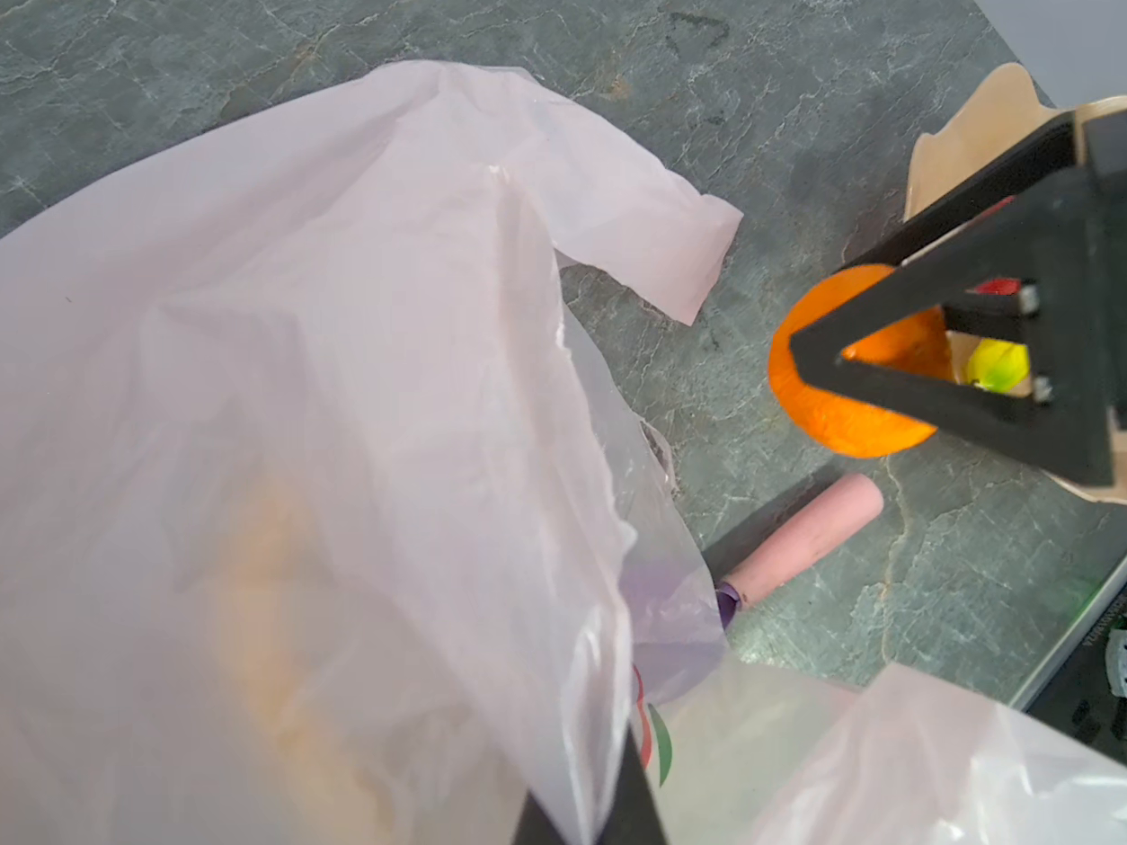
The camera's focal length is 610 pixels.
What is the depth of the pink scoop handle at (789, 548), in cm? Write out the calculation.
Physical span: about 9.3 cm
Opposite edges: (735, 590), (875, 485)
Apparent span = sqrt((875 - 735)^2 + (590 - 485)^2) = 175 px
Distance = focal length * physical span / apparent span = 610 * 9.3 / 175 = 32.4 cm
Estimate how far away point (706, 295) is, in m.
0.352
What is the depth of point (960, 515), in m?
0.354
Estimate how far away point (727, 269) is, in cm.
35.9
